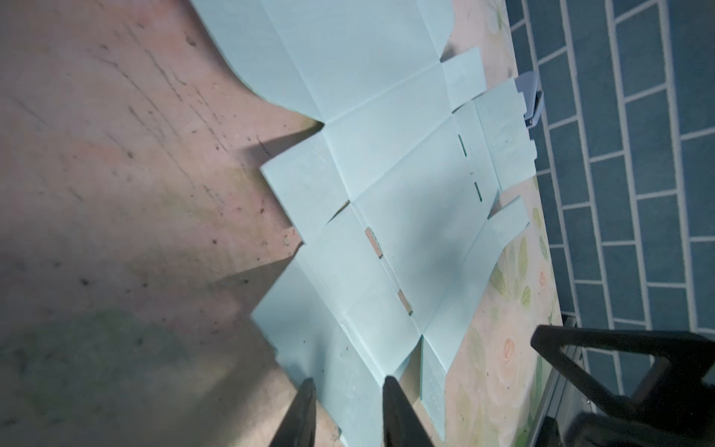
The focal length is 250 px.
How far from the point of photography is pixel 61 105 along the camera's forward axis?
7.7 cm

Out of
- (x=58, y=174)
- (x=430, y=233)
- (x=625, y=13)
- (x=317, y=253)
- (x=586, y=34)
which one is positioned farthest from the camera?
(x=586, y=34)

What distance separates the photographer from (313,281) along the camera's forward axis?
0.127 m

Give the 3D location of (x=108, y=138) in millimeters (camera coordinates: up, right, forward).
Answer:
(33, -79, 83)

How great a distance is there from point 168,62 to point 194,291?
8.2 centimetres

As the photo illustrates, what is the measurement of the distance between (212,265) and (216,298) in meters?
0.012

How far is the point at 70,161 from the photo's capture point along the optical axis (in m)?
0.078

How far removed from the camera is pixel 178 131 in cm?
9.6

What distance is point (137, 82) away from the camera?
89 mm

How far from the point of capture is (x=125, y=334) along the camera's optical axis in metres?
0.082

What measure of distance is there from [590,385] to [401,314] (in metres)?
0.121

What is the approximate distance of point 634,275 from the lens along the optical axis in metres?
0.389

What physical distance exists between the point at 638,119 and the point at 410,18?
14.82 inches

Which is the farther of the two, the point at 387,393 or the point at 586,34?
the point at 586,34

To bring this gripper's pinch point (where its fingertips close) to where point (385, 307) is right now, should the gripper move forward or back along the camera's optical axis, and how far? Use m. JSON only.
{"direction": "forward", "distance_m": 0.063}

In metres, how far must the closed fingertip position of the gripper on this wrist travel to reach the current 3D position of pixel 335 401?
0.020

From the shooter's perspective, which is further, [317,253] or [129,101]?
[317,253]

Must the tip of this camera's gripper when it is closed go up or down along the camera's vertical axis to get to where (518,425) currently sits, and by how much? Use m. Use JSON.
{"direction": "down", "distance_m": 0.136}

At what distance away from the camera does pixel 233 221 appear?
106 mm

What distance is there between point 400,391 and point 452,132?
215 mm

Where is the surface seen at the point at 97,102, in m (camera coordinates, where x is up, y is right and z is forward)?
(0.044, -0.082, 0.082)

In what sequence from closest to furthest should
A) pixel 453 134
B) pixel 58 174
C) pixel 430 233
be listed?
pixel 58 174 < pixel 430 233 < pixel 453 134

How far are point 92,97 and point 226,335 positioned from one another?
0.290ft

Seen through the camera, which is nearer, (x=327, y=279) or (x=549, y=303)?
(x=327, y=279)

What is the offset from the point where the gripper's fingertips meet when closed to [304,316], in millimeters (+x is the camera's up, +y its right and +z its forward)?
(21, -19, 17)

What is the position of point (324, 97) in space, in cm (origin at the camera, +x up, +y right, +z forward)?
(7.3, -1.3, 13.3)

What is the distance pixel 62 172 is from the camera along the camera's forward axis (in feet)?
0.250
